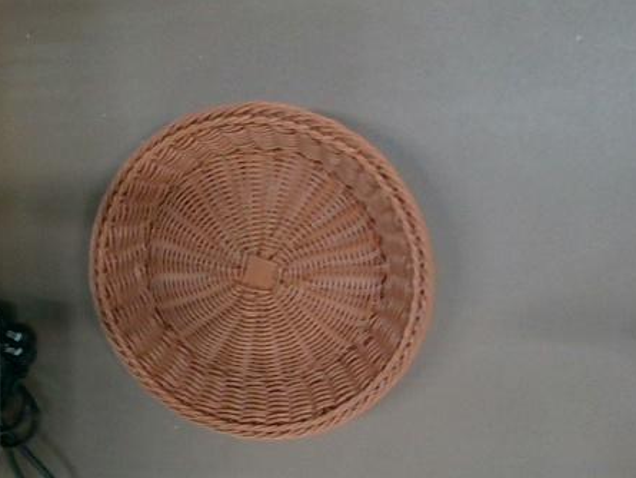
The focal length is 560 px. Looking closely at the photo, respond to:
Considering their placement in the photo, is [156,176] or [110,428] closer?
[156,176]

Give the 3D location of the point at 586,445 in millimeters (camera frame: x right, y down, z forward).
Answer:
(255, 197, 535)

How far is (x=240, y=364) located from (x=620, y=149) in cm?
37.6

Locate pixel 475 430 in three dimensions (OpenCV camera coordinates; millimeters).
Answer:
(151, 185, 538)

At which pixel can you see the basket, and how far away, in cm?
(262, 268), 50.3 cm

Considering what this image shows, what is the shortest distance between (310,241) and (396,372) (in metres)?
0.14

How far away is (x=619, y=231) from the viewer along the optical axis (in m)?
0.49

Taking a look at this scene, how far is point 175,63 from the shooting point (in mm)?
484

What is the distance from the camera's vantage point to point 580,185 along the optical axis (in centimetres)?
48.7

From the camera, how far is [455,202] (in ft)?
1.62

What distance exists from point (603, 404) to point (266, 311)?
32.4 centimetres

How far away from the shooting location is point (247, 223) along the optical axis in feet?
1.63

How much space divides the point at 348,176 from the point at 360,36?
0.377 feet

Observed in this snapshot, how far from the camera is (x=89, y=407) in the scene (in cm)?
56.0

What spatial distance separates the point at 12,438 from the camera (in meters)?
0.56

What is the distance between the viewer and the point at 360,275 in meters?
0.50

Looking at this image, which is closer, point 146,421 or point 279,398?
point 279,398

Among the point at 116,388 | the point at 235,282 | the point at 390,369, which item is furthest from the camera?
the point at 116,388
